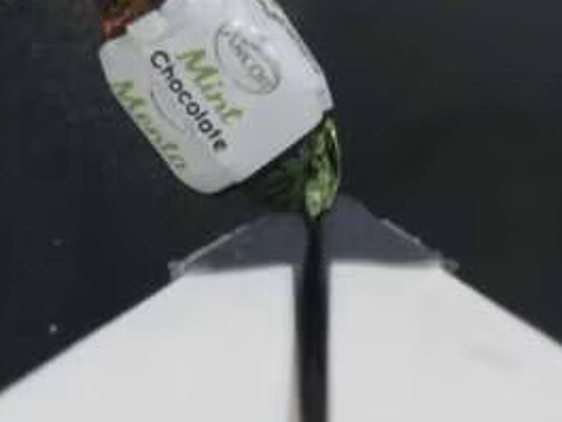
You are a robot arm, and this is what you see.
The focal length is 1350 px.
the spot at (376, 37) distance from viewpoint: 35 centimeters
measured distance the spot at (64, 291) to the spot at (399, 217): 9 centimeters
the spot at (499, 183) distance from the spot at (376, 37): 5 centimeters
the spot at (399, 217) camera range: 35 centimeters
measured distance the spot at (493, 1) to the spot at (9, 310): 15 centimeters
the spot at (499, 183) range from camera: 36 centimeters
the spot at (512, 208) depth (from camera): 36 centimeters
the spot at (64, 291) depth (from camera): 32 centimeters
